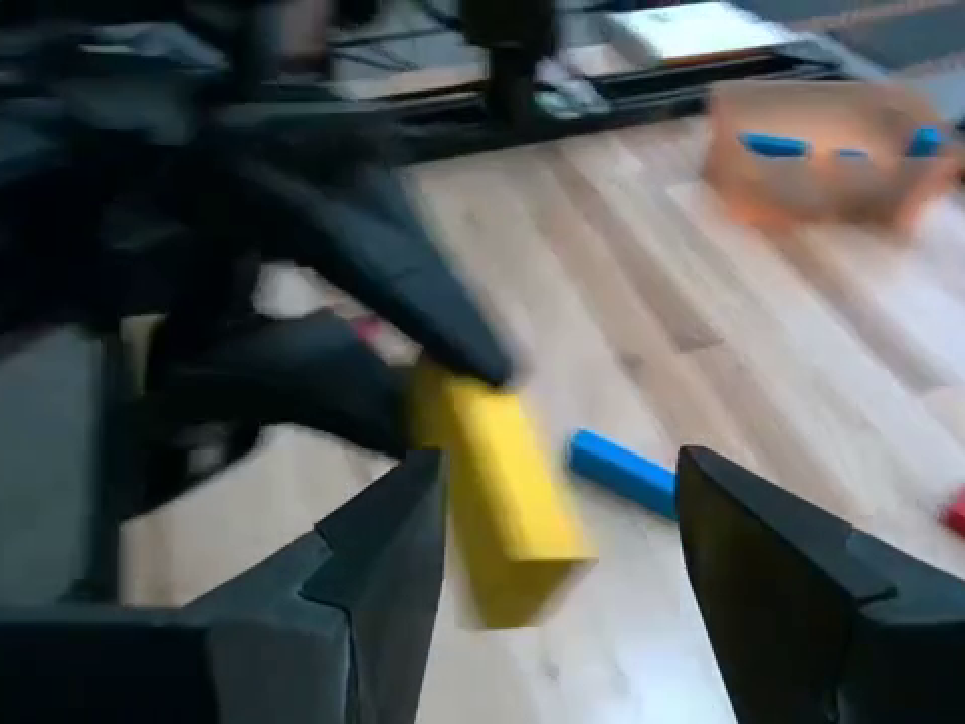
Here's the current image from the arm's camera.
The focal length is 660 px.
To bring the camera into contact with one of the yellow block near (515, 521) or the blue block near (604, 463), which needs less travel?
the yellow block
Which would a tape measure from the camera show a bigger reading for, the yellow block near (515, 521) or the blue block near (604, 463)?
the blue block
